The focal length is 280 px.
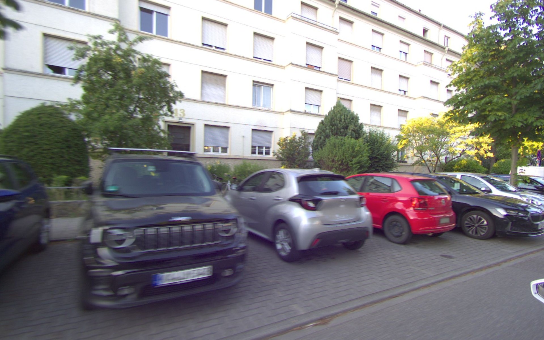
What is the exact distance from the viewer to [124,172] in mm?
4213

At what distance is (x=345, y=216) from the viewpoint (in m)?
4.66

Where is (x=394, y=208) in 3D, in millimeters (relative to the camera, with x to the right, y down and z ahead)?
(2574, 746, 5969)

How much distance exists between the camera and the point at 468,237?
657 centimetres

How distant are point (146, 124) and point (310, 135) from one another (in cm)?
1190

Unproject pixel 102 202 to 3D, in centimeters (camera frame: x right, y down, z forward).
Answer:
(-190, 32, 308)

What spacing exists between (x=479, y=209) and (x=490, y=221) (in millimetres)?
334

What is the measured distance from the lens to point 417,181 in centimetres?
612

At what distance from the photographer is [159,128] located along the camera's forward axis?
12278 mm

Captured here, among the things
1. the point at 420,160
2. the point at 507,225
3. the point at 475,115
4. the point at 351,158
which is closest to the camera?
the point at 507,225

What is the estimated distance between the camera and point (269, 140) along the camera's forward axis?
61.9 feet

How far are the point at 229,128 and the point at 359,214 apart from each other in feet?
44.1

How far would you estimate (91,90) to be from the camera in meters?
9.95

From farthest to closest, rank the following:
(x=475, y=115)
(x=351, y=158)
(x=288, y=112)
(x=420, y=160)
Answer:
(x=420, y=160)
(x=288, y=112)
(x=351, y=158)
(x=475, y=115)

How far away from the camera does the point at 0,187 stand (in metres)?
3.08

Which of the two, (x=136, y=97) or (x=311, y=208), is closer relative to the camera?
(x=311, y=208)

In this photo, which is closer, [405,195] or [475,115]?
[405,195]

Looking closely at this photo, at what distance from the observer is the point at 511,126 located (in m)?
10.2

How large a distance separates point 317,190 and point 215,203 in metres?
1.95

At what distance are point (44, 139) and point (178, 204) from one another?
24.7 ft

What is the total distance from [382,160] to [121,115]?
1323 centimetres

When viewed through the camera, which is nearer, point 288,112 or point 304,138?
point 304,138

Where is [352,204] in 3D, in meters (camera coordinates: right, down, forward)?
(1.34, 0.53, 4.80)
